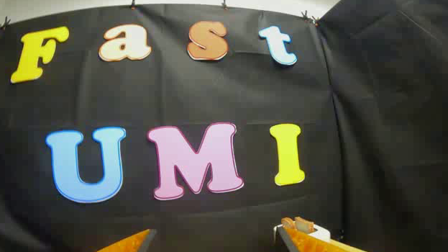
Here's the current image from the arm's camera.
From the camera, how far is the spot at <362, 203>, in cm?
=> 94.5 centimeters
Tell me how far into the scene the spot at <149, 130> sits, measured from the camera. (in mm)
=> 852 millimeters
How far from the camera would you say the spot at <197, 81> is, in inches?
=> 38.6 inches
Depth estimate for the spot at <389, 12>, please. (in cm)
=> 84.3 centimeters
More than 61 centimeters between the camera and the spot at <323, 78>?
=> Yes
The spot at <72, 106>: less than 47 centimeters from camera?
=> No
